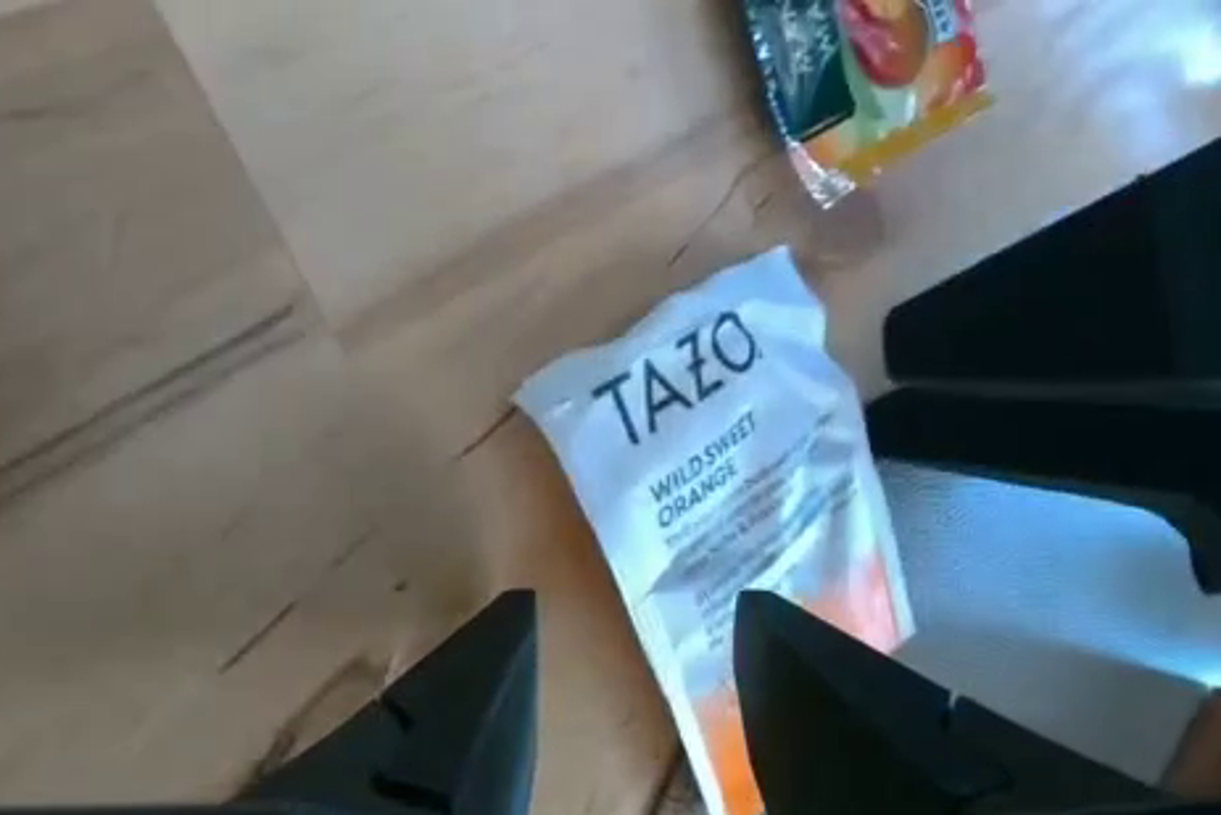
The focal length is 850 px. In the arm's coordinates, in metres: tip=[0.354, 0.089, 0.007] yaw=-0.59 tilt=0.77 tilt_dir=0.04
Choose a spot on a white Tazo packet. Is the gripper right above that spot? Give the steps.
White Tazo packet: pixel (697, 418)
Spot straight below the gripper: (566, 610)
Offset right in the picture ≈ 0.019 m
Offset up in the picture ≈ 0.029 m
Picture right, in the arm's axes = (cos(yaw), sin(yaw)) = (cos(-0.59), sin(-0.59)) = (0.831, -0.556)
Picture up, in the arm's axes = (-sin(yaw), cos(yaw)) = (0.556, 0.831)
Move = offset right · picture right + offset up · picture up = 0.019 · (0.831, -0.556) + 0.029 · (0.556, 0.831) = (0.032, 0.014) m
New position = tip + move = (0.354, 0.089) + (0.032, 0.014) = (0.386, 0.103) m
Distance to move = √(0.032² + 0.014²) = 0.035 m
Lined up (within 0.02 m)? 0.035 ≥ 0.02, so no
